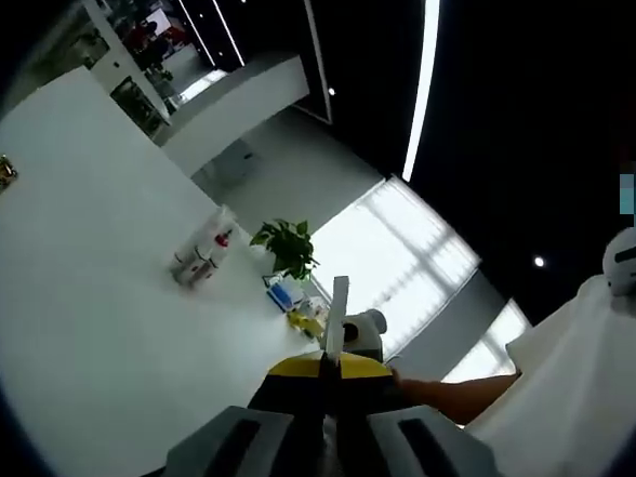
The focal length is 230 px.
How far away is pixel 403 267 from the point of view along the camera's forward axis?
8.582 ft

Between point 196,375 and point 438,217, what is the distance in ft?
10.315

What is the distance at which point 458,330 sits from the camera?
221.6 cm

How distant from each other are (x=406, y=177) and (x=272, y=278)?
7.184 ft

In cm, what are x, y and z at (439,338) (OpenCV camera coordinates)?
(142.2, 116.1, 222.5)

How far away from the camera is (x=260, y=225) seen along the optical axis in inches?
118.16

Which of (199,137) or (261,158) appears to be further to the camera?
(261,158)

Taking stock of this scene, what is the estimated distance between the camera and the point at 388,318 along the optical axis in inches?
95.28

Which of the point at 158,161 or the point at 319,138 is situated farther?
the point at 319,138

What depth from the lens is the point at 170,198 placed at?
67.2cm

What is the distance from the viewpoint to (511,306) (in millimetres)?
2163

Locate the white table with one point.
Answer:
[79, 297]

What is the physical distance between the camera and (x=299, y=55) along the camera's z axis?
233.1 cm

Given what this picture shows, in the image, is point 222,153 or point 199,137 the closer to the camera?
point 199,137

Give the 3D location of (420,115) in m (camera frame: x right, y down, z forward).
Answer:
(0.900, -1.119, 1.689)

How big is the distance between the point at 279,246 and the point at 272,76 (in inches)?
96.46

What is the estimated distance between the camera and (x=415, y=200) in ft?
9.579

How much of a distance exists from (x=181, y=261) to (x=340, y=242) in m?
2.498
